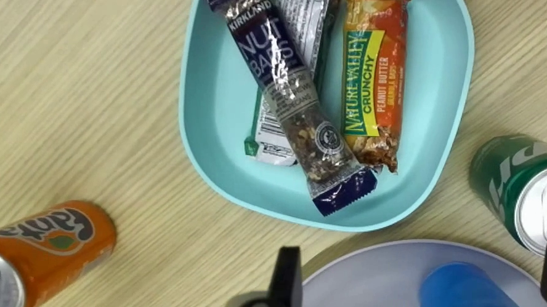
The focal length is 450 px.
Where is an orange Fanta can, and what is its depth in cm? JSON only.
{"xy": [9, 269], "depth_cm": 26.6}
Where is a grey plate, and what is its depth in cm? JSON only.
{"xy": [360, 291], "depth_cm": 36.7}
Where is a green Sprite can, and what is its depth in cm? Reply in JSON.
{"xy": [546, 189], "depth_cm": 23.9}
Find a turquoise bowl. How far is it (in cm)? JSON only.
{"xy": [261, 186], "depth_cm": 34.5}
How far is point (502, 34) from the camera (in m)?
0.31
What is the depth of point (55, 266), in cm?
29.7
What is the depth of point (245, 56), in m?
0.28
